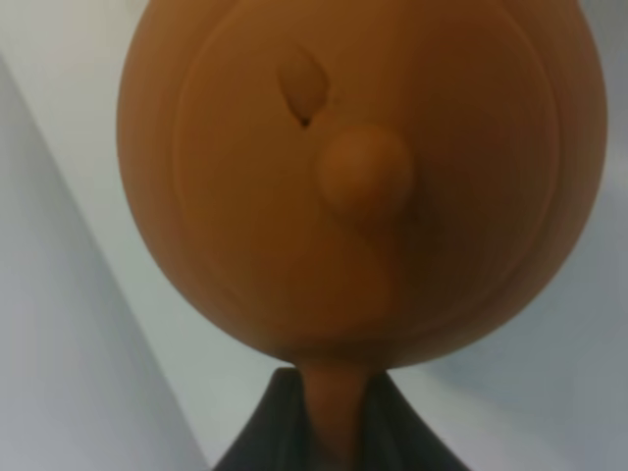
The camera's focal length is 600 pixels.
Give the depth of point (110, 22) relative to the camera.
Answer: 265 mm.
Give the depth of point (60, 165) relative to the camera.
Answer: 353 mm.
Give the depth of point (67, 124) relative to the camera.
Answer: 329 mm.
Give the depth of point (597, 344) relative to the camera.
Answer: 170 mm.
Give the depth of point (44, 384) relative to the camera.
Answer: 372 mm.
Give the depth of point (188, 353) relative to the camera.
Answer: 340 mm.
